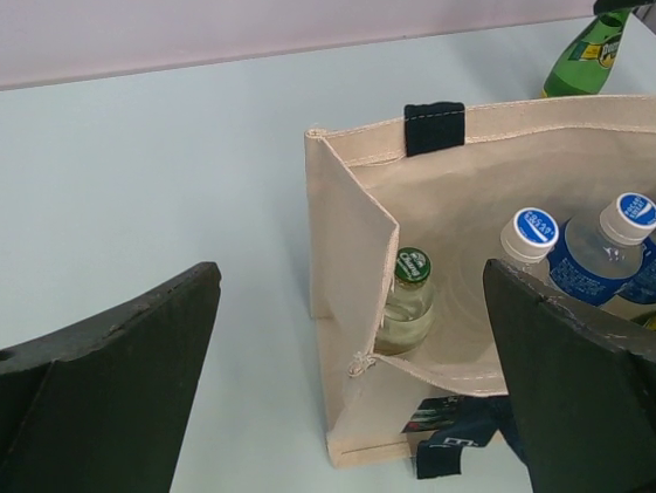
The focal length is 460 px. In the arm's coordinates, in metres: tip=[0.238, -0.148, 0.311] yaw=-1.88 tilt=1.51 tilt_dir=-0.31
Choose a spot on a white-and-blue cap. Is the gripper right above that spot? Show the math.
White-and-blue cap: pixel (530, 235)
Where the gripper would land: (327, 437)
Error right in the picture ≈ 0.116 m
Error up in the picture ≈ 0.079 m
Picture right, in the arm's axes = (cos(yaw), sin(yaw)) = (cos(-1.88), sin(-1.88)) = (-0.304, -0.953)
Picture up, in the arm's axes = (-sin(yaw), cos(yaw)) = (0.953, -0.304)
Move = error right × picture right + error up × picture up = 0.116 × (-0.304, -0.953) + 0.079 × (0.953, -0.304) = (0.040, -0.135) m
New position = tip + move = (0.238, -0.148) + (0.040, -0.135) = (0.278, -0.283) m
Length of the move = √(0.040² + (-0.135)²) = 0.141 m
Lined up (within 0.02 m)? 0.141 ≥ 0.02, so no
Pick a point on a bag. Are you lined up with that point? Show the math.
Bag: pixel (434, 179)
Where the gripper would land: (327, 437)
Error right in the picture ≈ 0.061 m
Error up in the picture ≈ 0.120 m
Picture right, in the arm's axes = (cos(yaw), sin(yaw)) = (cos(-1.88), sin(-1.88)) = (-0.304, -0.953)
Picture up, in the arm's axes = (-sin(yaw), cos(yaw)) = (0.953, -0.304)
Move = error right × picture right + error up × picture up = 0.061 × (-0.304, -0.953) + 0.120 × (0.953, -0.304) = (0.096, -0.095) m
New position = tip + move = (0.238, -0.148) + (0.096, -0.095) = (0.334, -0.243) m
Length of the move = √(0.096² + (-0.095)²) = 0.135 m
Lined up (within 0.02 m)? 0.135 ≥ 0.02, so no
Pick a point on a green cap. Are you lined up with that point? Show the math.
Green cap: pixel (413, 264)
Where the gripper would land: (327, 437)
Error right in the picture ≈ 0.051 m
Error up in the picture ≈ 0.078 m
Picture right, in the arm's axes = (cos(yaw), sin(yaw)) = (cos(-1.88), sin(-1.88)) = (-0.304, -0.953)
Picture up, in the arm's axes = (-sin(yaw), cos(yaw)) = (0.953, -0.304)
Move = error right × picture right + error up × picture up = 0.051 × (-0.304, -0.953) + 0.078 × (0.953, -0.304) = (0.059, -0.072) m
New position = tip + move = (0.238, -0.148) + (0.059, -0.072) = (0.297, -0.220) m
Length of the move = √(0.059² + (-0.072)²) = 0.093 m
Lined up (within 0.02 m)? 0.093 ≥ 0.02, so no
